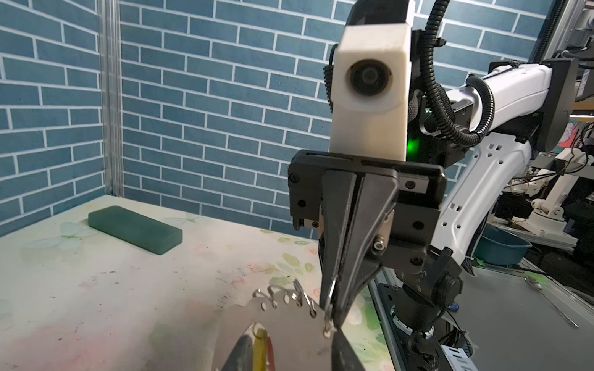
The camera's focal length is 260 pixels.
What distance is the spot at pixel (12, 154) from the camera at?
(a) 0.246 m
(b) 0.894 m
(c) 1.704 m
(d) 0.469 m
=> d
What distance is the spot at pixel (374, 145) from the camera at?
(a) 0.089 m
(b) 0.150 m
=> b
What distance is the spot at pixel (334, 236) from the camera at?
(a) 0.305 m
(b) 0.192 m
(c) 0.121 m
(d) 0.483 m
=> c
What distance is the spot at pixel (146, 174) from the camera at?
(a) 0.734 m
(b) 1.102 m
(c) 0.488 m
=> a
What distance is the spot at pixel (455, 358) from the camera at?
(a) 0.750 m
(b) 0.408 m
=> b
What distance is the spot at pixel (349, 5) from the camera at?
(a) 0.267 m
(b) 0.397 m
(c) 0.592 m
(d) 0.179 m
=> c
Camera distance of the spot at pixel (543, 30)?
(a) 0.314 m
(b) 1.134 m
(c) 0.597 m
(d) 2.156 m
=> c
